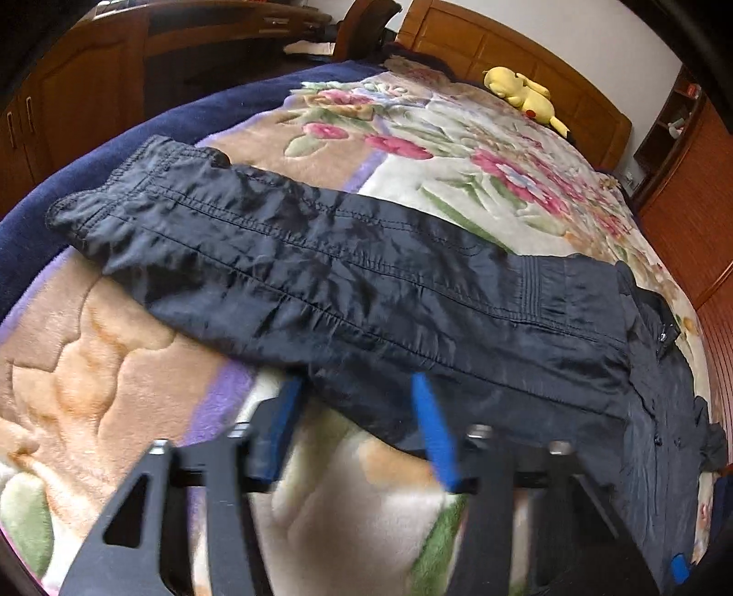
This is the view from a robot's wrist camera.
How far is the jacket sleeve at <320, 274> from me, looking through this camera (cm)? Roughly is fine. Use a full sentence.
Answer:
The jacket sleeve at <320, 274> is at a depth of 12 cm.
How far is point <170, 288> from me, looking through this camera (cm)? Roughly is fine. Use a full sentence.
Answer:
Point <170, 288> is at a depth of 10 cm.
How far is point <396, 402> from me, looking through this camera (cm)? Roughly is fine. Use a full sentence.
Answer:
Point <396, 402> is at a depth of 10 cm.
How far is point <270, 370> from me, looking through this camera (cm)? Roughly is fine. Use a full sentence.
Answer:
Point <270, 370> is at a depth of 10 cm.
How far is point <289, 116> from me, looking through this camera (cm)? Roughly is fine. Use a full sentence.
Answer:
Point <289, 116> is at a depth of 24 cm.
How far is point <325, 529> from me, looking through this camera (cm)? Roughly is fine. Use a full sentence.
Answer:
Point <325, 529> is at a depth of 8 cm.
